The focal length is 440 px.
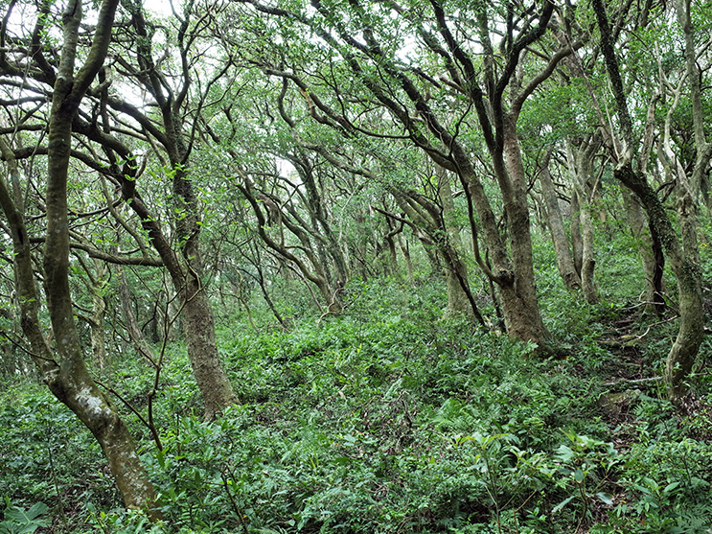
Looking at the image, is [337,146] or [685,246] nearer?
[685,246]

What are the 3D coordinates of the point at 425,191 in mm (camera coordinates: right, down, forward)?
(1420, -1529, 8831)

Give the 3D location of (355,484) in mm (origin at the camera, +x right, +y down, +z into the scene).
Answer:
(-7, 1931, 3830)

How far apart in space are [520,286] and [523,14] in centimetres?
389

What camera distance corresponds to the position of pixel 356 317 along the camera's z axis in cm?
1257

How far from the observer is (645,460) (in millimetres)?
3537

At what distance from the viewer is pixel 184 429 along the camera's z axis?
16.4ft

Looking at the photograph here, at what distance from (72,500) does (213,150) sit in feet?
26.3

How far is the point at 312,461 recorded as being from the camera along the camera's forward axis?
4.15 metres

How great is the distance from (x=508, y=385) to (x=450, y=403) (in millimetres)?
726

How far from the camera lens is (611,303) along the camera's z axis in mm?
8647

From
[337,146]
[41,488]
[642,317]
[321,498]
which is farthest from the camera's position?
[337,146]

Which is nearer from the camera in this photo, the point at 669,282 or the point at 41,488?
the point at 41,488

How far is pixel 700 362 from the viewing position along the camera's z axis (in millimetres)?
5107

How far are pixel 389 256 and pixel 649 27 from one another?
13.0 meters

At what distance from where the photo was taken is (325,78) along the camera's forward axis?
7343mm

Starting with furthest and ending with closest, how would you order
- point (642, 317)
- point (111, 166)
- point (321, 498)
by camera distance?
point (642, 317) → point (111, 166) → point (321, 498)

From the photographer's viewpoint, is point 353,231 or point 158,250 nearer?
point 158,250

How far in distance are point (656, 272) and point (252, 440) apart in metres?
6.47

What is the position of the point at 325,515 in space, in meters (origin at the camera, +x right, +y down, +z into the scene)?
(-0.26, 2.12, 3.68)

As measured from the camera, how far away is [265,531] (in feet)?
11.3

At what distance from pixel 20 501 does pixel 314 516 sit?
4039mm

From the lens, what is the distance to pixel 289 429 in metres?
5.72
